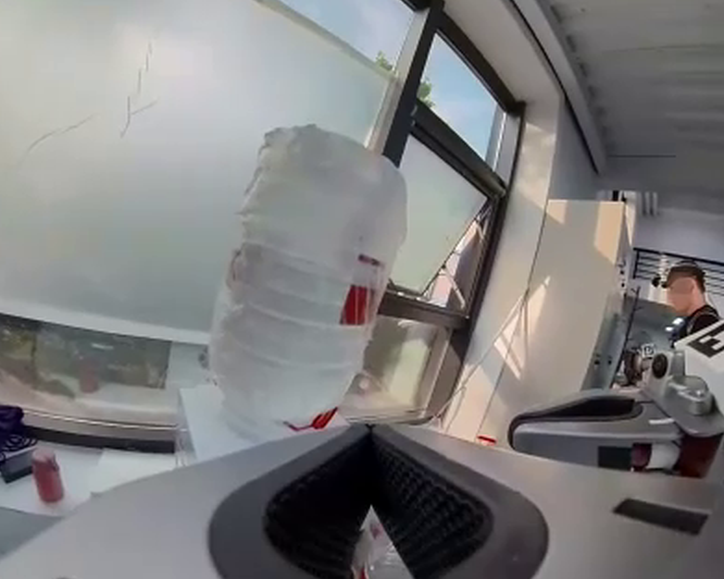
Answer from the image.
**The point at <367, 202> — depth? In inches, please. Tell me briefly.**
That's 14.7 inches.

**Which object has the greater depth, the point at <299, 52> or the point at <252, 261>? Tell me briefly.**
The point at <299, 52>, I'd say.

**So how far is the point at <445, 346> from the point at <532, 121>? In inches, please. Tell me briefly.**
About 64.5 inches apart.

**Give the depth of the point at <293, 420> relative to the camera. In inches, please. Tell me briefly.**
About 16.1 inches.

